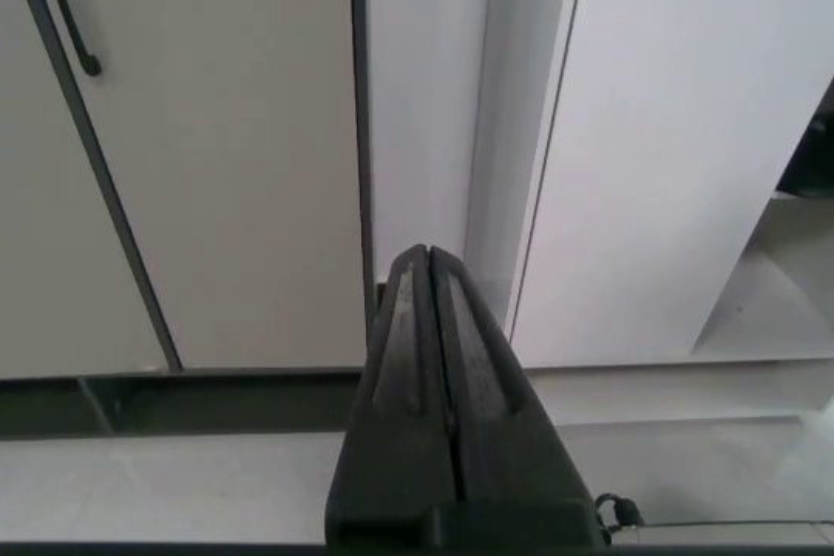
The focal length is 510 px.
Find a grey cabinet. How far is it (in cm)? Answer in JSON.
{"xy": [227, 186], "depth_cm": 47.1}
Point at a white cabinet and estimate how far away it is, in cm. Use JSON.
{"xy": [669, 170], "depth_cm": 46.4}
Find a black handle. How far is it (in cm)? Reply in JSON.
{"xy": [77, 39], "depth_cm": 40.7}
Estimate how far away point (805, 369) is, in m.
0.697
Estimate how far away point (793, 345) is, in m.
0.636
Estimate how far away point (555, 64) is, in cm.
40.6
